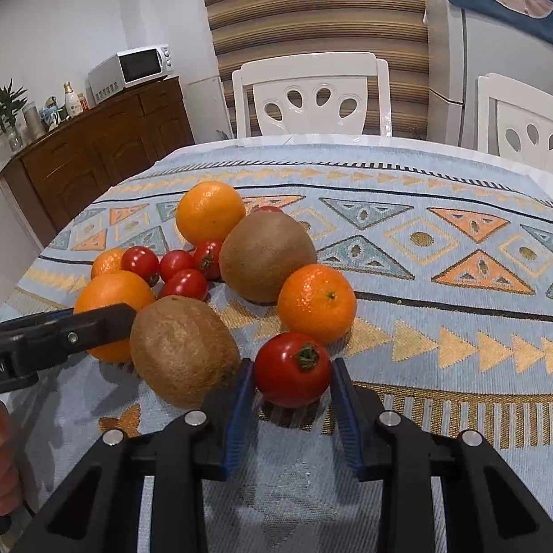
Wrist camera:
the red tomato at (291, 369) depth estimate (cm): 11.1
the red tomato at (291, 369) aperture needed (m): 0.033
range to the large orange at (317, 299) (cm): 13.4
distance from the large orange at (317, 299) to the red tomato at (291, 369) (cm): 3.8
